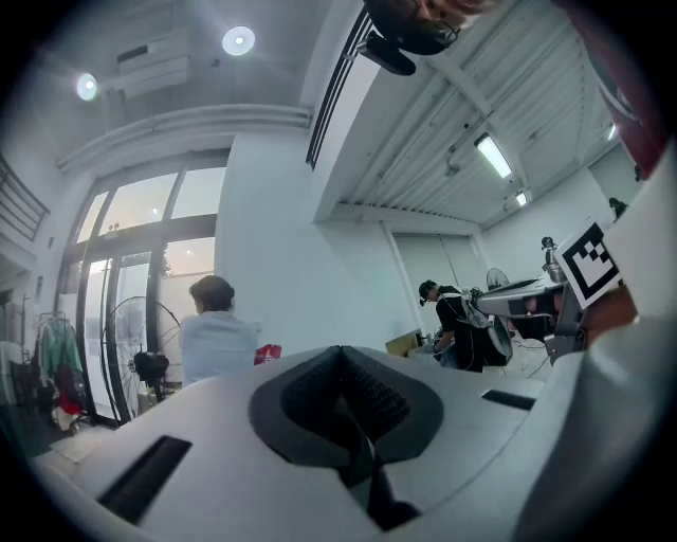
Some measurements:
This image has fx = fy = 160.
Depth difference? the spot at column 302, row 179 vs. the white wall at column 285, row 265.
A: 33 centimetres B: 55 centimetres C: 20 centimetres
B
Report the point-to-point distance between the spot at column 302, row 179 and the white wall at column 285, row 265.
A: 921 centimetres B: 272 centimetres C: 147 centimetres D: 500 centimetres
C
Estimate the distance from the camera to the spot at column 443, row 325.
A: 651 centimetres B: 303 centimetres C: 66 centimetres D: 141 centimetres
D
Depth estimate for the spot at column 365, row 317, please.
A: 65 centimetres B: 188 centimetres C: 110 centimetres
B
Please identify which of the spot at column 480, row 253 and the spot at column 300, row 287 is nearest the camera.
A: the spot at column 480, row 253 B: the spot at column 300, row 287
B
i need the depth for the spot at column 380, row 158
A: 160 centimetres B: 300 centimetres
A
Distance from the spot at column 394, row 191 to the spot at column 380, row 158?
A: 52 centimetres B: 36 centimetres C: 74 centimetres
C
